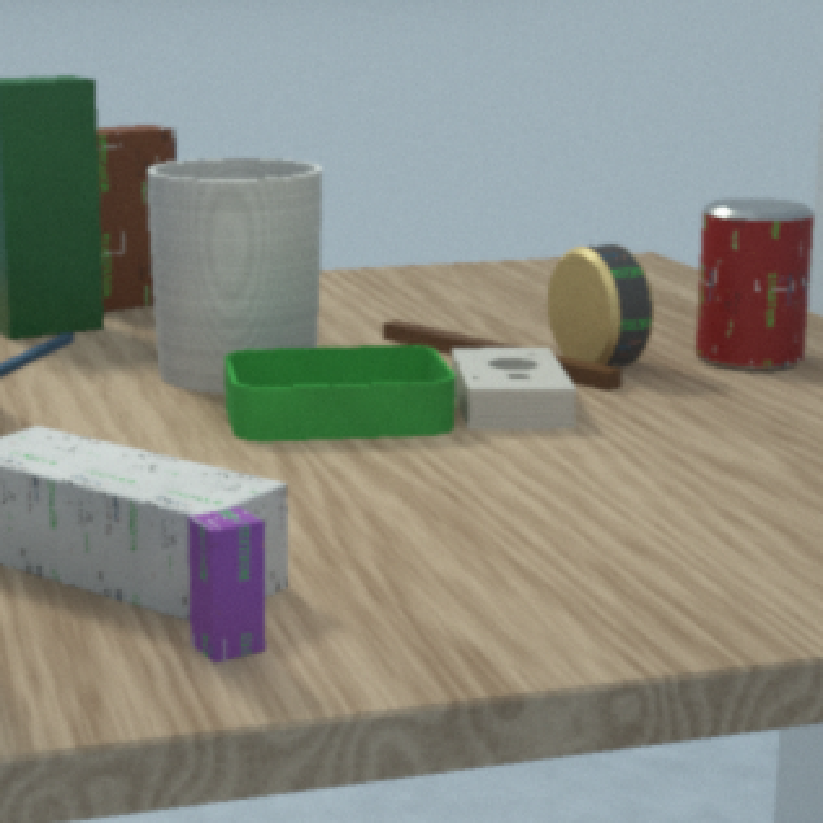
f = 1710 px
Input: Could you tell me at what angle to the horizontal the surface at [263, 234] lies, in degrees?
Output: 89
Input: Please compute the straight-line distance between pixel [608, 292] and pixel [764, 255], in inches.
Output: 4
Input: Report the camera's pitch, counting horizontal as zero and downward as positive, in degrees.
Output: 15
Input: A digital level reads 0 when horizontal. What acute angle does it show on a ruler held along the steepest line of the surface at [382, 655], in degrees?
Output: 0
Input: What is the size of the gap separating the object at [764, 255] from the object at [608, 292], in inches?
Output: 2
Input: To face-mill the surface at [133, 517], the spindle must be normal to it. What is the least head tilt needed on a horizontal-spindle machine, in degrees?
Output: 0
